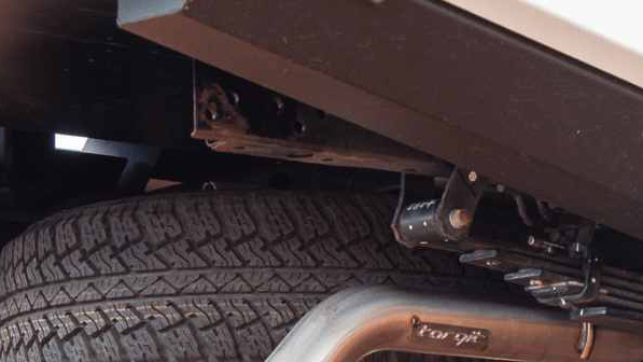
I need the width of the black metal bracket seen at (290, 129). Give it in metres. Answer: 0.07 metres.
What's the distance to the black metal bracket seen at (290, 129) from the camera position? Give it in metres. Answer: 1.93 metres.
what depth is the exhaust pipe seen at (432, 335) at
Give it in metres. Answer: 2.08 metres.
